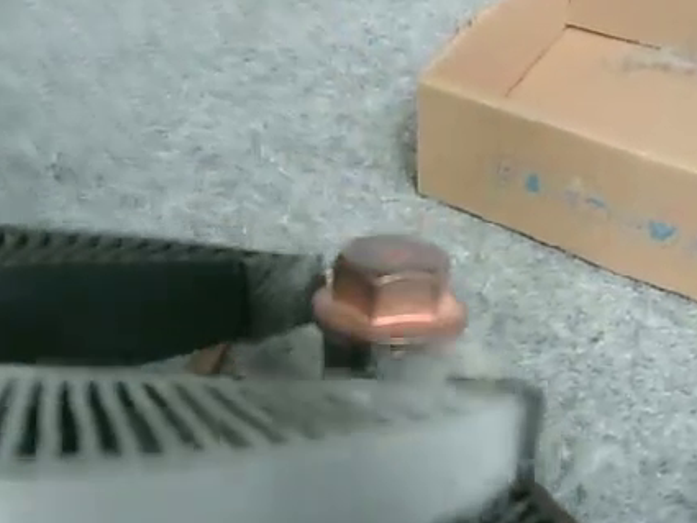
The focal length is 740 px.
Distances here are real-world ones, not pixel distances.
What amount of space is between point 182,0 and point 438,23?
13.2cm

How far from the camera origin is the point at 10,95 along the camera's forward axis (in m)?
0.341

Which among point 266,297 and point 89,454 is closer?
point 89,454

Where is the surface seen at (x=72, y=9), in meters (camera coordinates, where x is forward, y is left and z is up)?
(0.395, 0.137, 0.126)

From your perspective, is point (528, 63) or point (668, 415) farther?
point (528, 63)

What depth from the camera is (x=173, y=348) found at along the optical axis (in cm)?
11.4

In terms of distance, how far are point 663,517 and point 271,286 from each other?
0.133 meters

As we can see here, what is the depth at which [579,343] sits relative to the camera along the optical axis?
22.7 cm

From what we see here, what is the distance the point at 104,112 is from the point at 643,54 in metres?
0.240

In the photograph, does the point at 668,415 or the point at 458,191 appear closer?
the point at 668,415

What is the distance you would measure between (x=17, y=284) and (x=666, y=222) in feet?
0.599

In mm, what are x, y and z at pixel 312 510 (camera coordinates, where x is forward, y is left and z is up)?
(67, 3, -23)

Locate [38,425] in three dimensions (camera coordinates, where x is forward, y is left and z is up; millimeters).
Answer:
(69, 28, -15)

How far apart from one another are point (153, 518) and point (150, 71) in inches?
12.44

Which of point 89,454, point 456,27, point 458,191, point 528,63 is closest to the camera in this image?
point 89,454

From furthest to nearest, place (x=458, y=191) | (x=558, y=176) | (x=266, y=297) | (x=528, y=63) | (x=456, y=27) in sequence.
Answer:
(x=456, y=27), (x=528, y=63), (x=458, y=191), (x=558, y=176), (x=266, y=297)

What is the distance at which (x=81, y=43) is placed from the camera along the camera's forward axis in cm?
37.1

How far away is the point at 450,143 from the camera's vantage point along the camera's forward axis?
0.253 meters

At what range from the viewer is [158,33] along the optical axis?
1.229 ft

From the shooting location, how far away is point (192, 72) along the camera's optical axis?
349mm

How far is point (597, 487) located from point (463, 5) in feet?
0.886

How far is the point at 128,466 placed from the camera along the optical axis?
6.2 cm

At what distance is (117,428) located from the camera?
0.224 ft
